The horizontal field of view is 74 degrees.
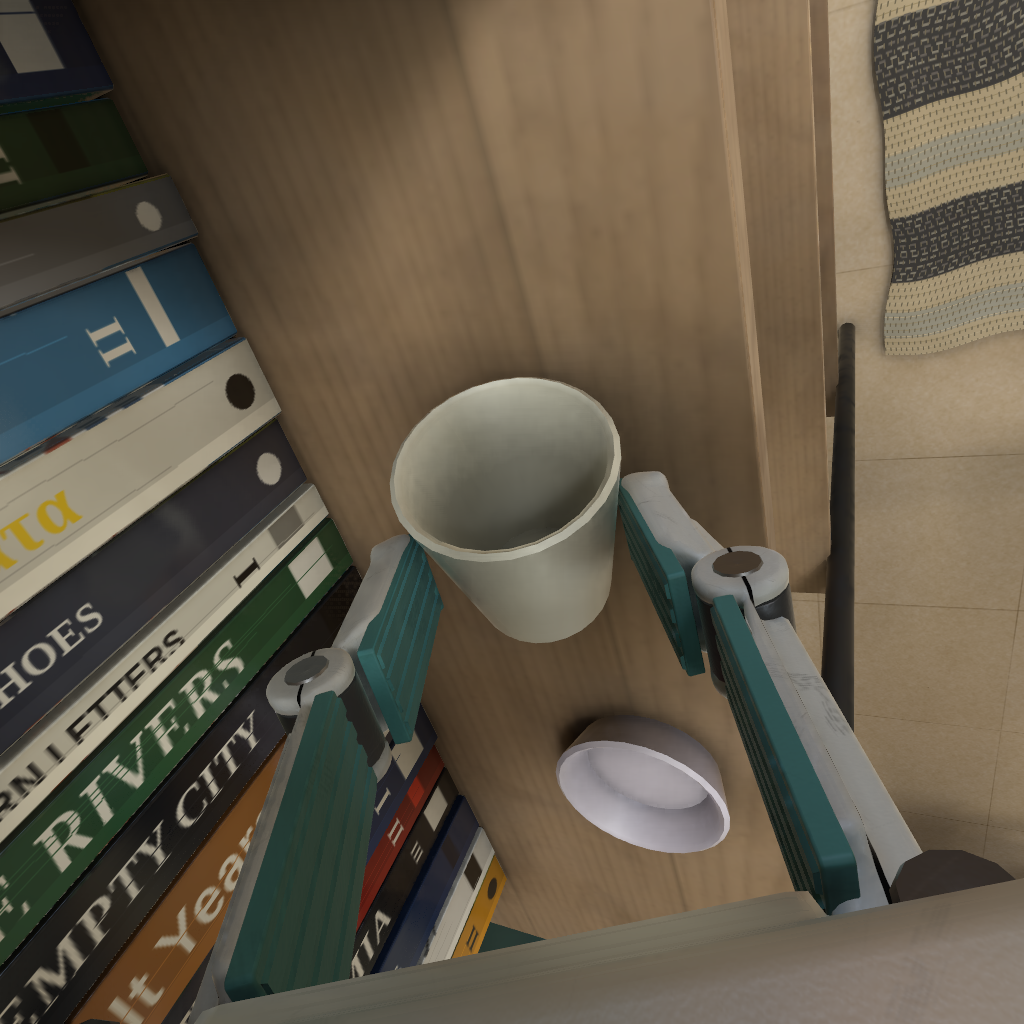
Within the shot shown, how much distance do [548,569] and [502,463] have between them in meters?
0.054

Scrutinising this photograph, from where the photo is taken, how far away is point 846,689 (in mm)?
482

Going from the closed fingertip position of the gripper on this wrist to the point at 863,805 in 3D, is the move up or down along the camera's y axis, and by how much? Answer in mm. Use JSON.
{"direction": "down", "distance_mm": 19}

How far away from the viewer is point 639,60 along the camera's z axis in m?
0.147

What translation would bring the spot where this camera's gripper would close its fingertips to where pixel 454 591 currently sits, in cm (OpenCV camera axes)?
(-2.7, 1.6, 10.2)

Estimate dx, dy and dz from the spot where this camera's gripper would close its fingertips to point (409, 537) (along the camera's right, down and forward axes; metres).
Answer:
(-0.032, -0.009, 0.012)

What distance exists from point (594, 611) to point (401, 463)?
74 mm

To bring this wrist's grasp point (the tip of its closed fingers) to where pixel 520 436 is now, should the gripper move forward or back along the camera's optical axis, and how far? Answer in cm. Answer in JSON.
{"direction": "forward", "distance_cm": 2.9}

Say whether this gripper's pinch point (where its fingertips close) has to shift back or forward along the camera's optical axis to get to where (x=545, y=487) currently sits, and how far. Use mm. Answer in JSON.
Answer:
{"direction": "forward", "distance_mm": 43}

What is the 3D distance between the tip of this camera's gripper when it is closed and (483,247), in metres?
0.090

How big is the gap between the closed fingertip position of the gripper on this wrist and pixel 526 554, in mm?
19

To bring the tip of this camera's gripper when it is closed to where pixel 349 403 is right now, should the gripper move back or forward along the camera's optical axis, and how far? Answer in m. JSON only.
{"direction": "forward", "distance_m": 0.065}

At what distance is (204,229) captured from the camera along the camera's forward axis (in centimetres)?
21.7

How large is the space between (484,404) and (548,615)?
0.203ft

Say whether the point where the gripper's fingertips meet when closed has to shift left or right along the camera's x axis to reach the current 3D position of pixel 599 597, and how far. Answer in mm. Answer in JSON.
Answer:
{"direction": "right", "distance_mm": 22}

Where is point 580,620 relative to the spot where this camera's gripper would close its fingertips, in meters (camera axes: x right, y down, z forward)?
(0.016, 0.016, 0.030)

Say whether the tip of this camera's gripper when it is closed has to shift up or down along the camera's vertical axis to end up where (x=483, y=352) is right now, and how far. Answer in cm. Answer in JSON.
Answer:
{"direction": "up", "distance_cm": 6.4}

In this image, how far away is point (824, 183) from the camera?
748 mm

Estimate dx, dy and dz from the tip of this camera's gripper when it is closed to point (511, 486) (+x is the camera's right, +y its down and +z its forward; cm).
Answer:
(-0.4, -2.4, 4.3)

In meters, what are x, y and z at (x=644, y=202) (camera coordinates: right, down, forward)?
(0.032, -0.075, 0.163)
